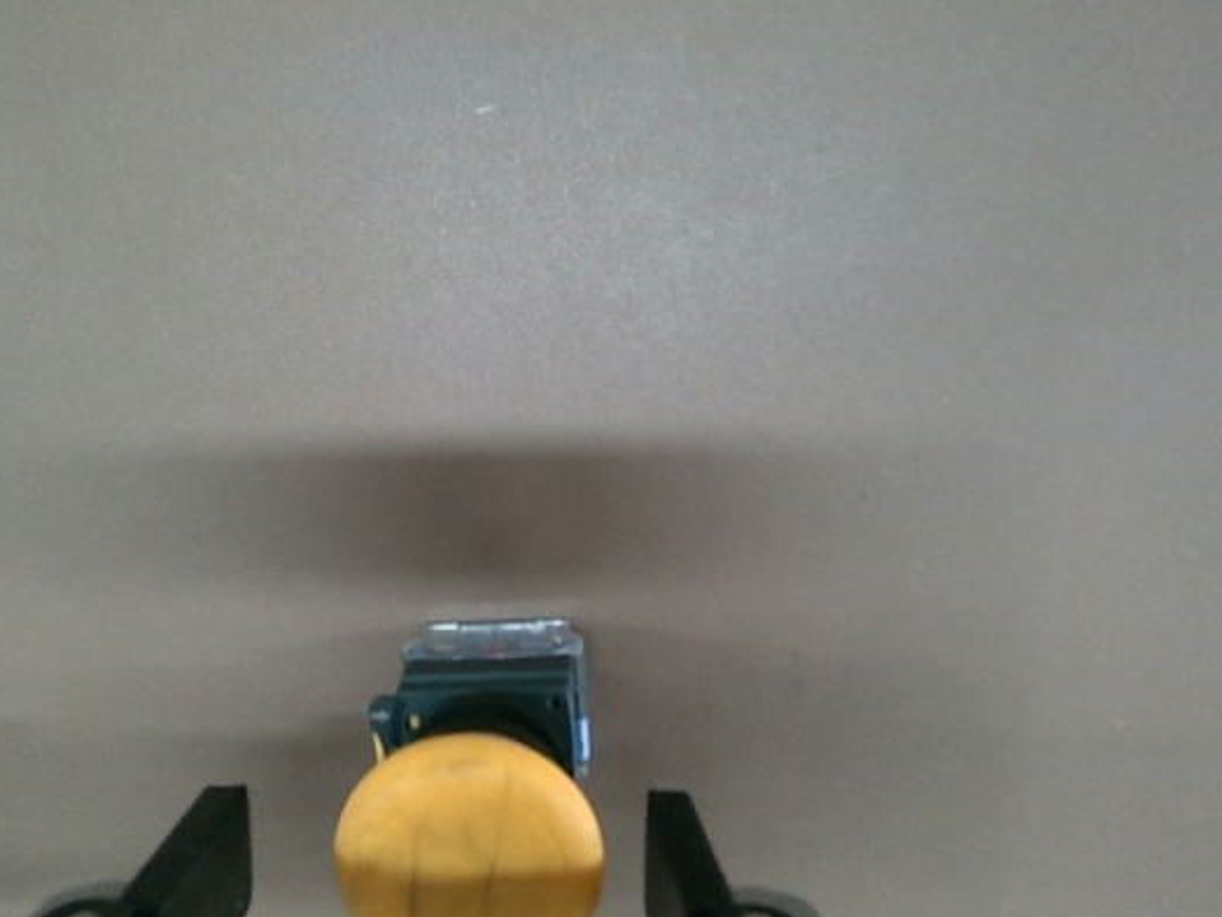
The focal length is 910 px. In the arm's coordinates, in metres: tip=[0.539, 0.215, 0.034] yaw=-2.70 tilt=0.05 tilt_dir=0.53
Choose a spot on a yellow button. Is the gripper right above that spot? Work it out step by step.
Yellow button: at (472, 855)
Spot straight below the gripper: (454, 831)
Offset right in the picture ≈ 0.007 m
Offset up in the picture ≈ 0.014 m (measured in the arm's xy plane; from this camera angle, the point appears below the landing spot)
Picture right, in the arm's axes = (cos(yaw), sin(yaw)) = (cos(-2.70), sin(-2.70)) = (-0.904, -0.427)
Picture up, in the arm's axes = (-sin(yaw), cos(yaw)) = (0.427, -0.904)
Move = offset right × picture right + offset up × picture up = 0.007 × (-0.904, -0.427) + 0.014 × (0.427, -0.904) = (0.000, -0.016) m
Goal = tip + move = (0.539, 0.215) + (0.000, -0.016) = (0.539, 0.199) m
Distance to move = √(0.000² + (-0.016)²) = 0.016 m
Lined up (within 0.02 m)? 0.016 < 0.02, so yes
